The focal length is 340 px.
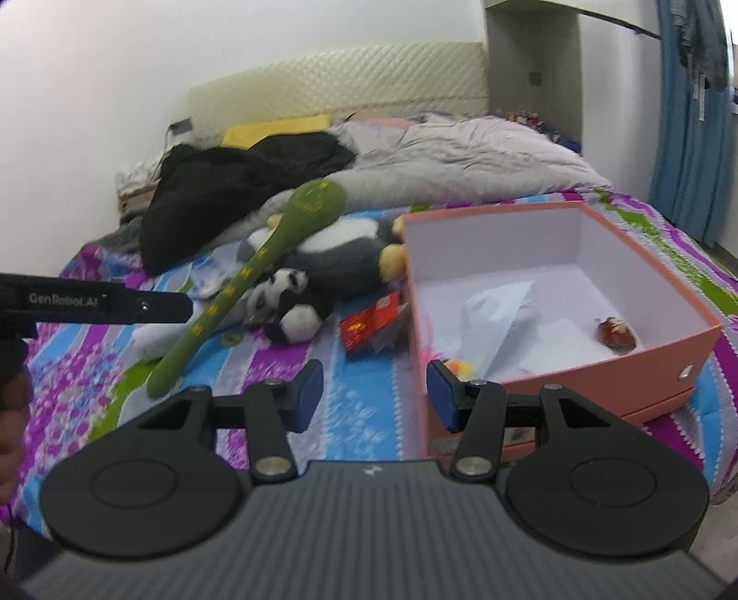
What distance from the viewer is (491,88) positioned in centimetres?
177.5

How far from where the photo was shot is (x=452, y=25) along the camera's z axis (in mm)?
1601

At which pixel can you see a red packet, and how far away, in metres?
(369, 323), 0.423 metres

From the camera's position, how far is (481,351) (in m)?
0.368

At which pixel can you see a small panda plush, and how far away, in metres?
(286, 304), 0.465 metres

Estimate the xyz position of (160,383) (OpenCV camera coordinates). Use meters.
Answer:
(-0.296, 0.135, 0.395)

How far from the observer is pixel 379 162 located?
37.46 inches

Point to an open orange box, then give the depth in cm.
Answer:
(553,295), 47.2 cm

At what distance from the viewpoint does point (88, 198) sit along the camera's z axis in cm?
133.6

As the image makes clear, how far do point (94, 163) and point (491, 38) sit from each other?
2440mm

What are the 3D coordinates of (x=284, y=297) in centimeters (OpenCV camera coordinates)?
(-12.4, 1.6, 46.3)

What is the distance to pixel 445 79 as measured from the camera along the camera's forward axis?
1.732 m

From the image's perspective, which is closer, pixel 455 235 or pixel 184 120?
pixel 455 235

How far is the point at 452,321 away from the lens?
46.4 cm

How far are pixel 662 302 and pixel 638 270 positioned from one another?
0.201 feet

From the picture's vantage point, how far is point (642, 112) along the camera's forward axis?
1.438 m

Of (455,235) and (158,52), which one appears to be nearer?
(455,235)

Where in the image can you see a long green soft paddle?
(258, 272)

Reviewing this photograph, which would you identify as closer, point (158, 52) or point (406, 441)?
point (406, 441)

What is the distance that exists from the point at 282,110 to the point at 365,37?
0.667 metres

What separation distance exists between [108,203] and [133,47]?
3.664ft
